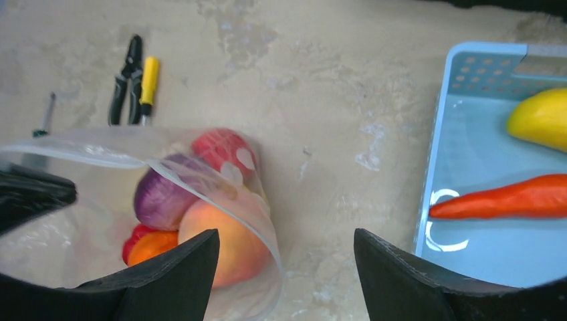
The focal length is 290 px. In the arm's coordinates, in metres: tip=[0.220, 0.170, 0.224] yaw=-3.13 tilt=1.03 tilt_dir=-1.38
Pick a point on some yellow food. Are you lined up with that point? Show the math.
Yellow food: at (536, 125)
Going straight down, the gripper lands at: (334, 241)
Offset right in the image ≈ 0.210 m
Offset up in the image ≈ 0.108 m
Image right, in the arm's axes = (cos(yaw), sin(yaw)) = (cos(-3.13), sin(-3.13)) = (-1.000, -0.012)
Image up, in the arm's axes = (-sin(yaw), cos(yaw)) = (0.012, -1.000)
Move = offset right × image right + offset up × image up = 0.210 × (-1.000, -0.012) + 0.108 × (0.012, -1.000) = (-0.209, -0.111) m
New position = tip + move = (0.220, 0.170) + (-0.209, -0.111) = (0.011, 0.059) m
Length of the move = √((-0.209)² + (-0.111)²) = 0.237 m
Lined up (within 0.02 m)? 0.237 ≥ 0.02, so no
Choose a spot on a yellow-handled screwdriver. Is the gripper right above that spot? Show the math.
Yellow-handled screwdriver: at (152, 63)
Going straight down, the gripper lands at: (334, 241)
Offset right in the image ≈ -0.267 m
Offset up in the image ≈ 0.273 m
Image right, in the arm's axes = (cos(yaw), sin(yaw)) = (cos(-3.13), sin(-3.13)) = (-1.000, -0.012)
Image up, in the arm's axes = (-sin(yaw), cos(yaw)) = (0.012, -1.000)
Move = offset right × image right + offset up × image up = -0.267 × (-1.000, -0.012) + 0.273 × (0.012, -1.000) = (0.270, -0.270) m
New position = tip + move = (0.220, 0.170) + (0.270, -0.270) = (0.490, -0.100) m
Length of the move = √(0.270² + (-0.270)²) = 0.382 m
Lined up (within 0.02 m)? 0.382 ≥ 0.02, so no
